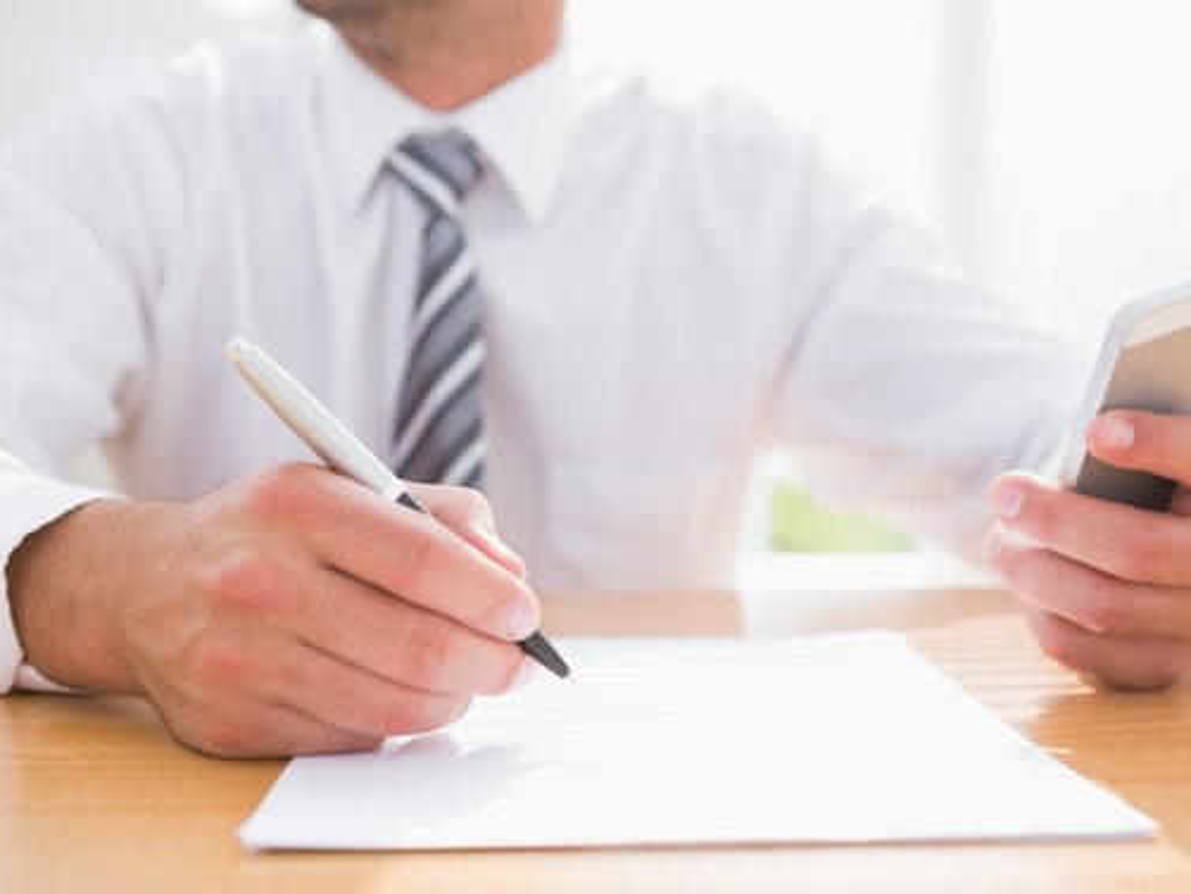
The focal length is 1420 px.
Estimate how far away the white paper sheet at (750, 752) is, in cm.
57.9
